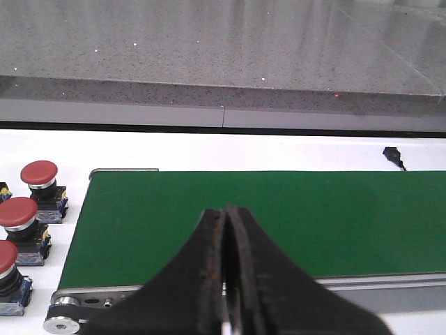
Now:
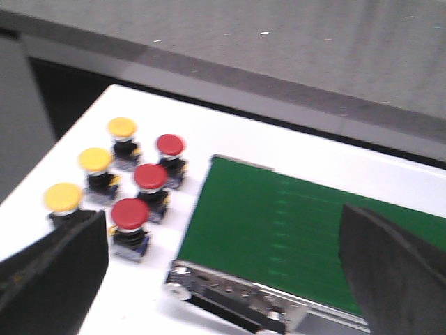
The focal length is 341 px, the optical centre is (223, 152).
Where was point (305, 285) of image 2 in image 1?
hidden
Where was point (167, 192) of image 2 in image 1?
[44, 225]
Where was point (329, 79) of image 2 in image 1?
[202, 75]
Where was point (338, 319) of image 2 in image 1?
hidden
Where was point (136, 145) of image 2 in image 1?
[2, 185]
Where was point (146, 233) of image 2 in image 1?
[25, 277]
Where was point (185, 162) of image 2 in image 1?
[62, 188]
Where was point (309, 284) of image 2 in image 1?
hidden
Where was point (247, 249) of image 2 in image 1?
[138, 256]
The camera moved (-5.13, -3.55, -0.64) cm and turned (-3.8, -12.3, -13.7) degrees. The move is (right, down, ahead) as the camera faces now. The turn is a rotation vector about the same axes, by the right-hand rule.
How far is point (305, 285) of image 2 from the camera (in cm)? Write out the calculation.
Match in image 1: hidden, so can't triangulate
Estimated depth ≈ 32.2 cm
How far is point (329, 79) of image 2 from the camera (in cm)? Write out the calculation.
Match in image 1: (202, 75)
Lens distortion: small
Corrected for the turn = (202, 75) rotated by (3.8, 12.3, 13.7) degrees = (298, 56)
Parallax in x = 298 - 329 = -31 px
Pixels from centre = 298 - 223 = 75 px
Depth = (focal length × move right - pixels from centre × move ahead) / parallax = (341 × (-5.13) - 75 × (-0.64)) / (-31) = (-1749.33 - (-48)) / (-31) = -1701.33 / (-31) = 54.9 cm
